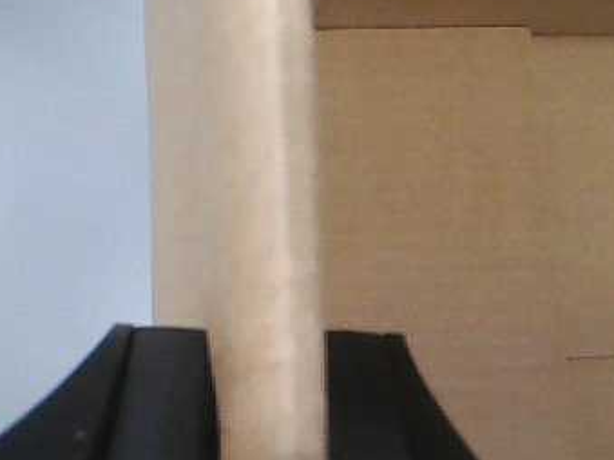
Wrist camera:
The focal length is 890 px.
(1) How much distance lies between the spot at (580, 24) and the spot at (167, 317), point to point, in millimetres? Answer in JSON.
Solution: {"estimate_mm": 237}
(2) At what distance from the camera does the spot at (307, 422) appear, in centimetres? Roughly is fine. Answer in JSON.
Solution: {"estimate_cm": 9}
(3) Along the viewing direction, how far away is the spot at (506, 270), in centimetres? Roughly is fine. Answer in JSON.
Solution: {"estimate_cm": 34}
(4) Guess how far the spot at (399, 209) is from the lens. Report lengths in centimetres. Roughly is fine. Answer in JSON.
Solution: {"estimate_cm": 34}
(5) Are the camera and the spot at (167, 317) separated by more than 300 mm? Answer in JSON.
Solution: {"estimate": false}
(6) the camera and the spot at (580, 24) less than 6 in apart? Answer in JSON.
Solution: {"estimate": false}
